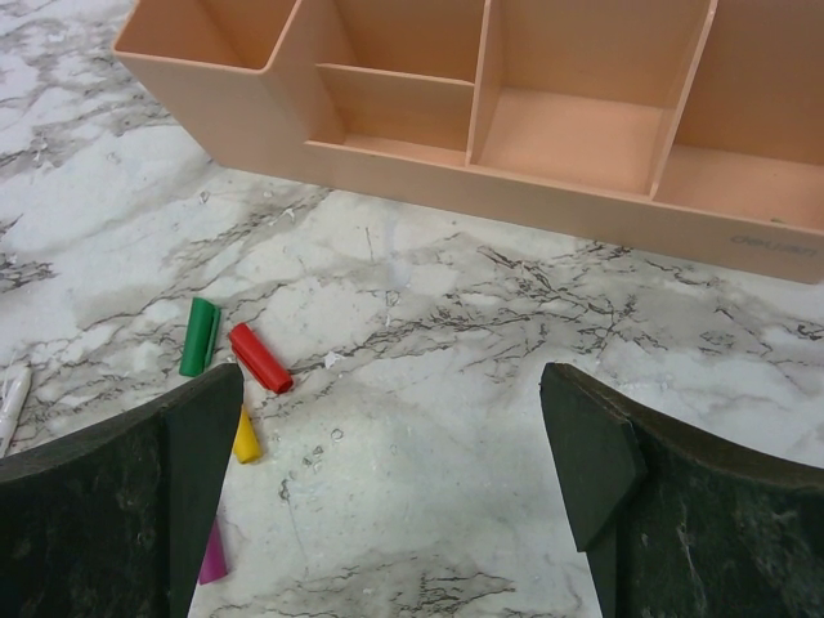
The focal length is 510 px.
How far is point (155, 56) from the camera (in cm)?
24.4
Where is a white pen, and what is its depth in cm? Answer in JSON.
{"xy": [16, 395], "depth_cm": 27.9}
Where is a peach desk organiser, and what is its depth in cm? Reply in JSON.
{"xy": [653, 125], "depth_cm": 23.3}
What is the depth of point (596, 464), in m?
0.11
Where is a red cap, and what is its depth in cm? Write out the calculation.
Position in the image: (247, 346)
Edges: (232, 329), (285, 391)
Span in the image = √((285 − 232)² + (391 − 329)²) = 82 px
Actual span ≈ 4.3 cm
Depth = focal length × actual span / span in the image = 510 × 4.3 / 82 = 26.7 cm
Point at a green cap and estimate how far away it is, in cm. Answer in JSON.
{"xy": [204, 316], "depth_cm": 26.5}
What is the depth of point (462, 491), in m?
0.22
